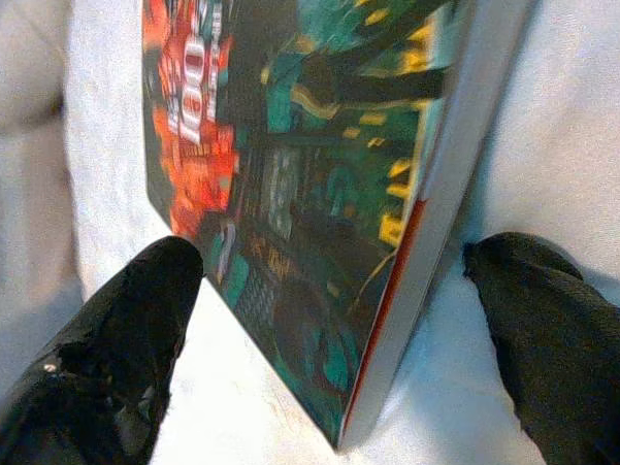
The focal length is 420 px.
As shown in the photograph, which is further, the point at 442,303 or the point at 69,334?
the point at 442,303

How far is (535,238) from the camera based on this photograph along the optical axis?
3.58 inches

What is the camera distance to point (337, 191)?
0.100 m

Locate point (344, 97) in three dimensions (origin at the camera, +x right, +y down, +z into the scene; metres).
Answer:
(0.008, -0.031, 0.094)

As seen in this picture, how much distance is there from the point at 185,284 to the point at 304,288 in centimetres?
4.1

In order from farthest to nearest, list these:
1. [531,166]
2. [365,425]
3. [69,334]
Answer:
[365,425]
[531,166]
[69,334]

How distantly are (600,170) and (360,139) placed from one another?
1.87 inches

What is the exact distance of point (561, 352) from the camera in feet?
0.223

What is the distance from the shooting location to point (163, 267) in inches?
3.33

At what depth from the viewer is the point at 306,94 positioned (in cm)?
10.7

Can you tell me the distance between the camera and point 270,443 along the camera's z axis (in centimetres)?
18.2

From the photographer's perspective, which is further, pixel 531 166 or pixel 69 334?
pixel 531 166

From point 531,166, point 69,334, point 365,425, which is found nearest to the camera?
point 69,334

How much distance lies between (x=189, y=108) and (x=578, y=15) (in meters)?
0.148

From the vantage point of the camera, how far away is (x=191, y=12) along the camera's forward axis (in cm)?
16.4

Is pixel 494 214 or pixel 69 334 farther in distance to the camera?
pixel 494 214

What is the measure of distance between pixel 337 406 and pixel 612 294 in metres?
0.070

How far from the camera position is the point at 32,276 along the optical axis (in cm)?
59.7

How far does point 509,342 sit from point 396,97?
2.10 inches

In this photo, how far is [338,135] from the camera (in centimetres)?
9.7

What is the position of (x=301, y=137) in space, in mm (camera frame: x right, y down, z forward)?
(-2, -26, 112)

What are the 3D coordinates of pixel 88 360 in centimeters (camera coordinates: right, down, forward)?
(-3.2, 1.8, 5.9)

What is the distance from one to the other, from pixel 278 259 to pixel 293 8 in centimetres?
7.3
